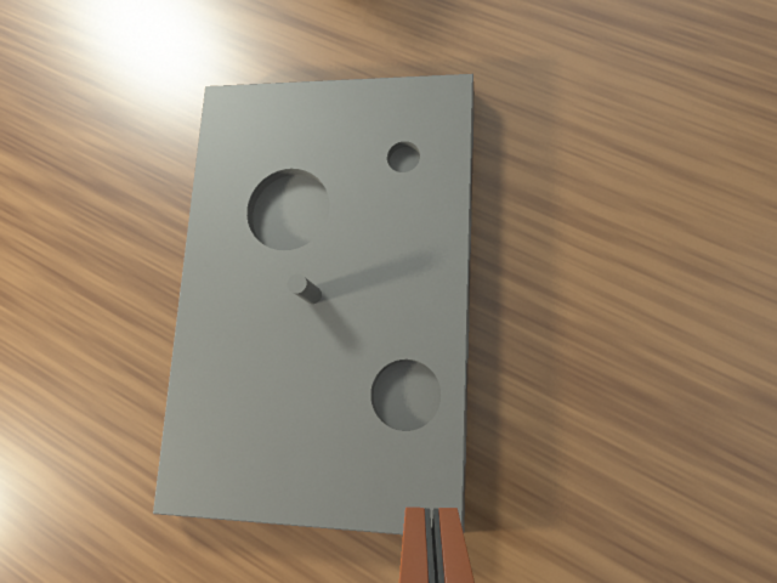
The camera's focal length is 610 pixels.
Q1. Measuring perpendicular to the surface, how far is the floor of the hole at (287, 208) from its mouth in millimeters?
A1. 7

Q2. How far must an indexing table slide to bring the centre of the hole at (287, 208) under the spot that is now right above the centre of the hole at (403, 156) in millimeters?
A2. 57

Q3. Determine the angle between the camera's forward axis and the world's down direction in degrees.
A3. 15

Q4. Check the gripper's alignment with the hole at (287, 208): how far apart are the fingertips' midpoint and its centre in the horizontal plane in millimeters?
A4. 140

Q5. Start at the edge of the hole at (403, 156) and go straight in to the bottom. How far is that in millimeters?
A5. 6

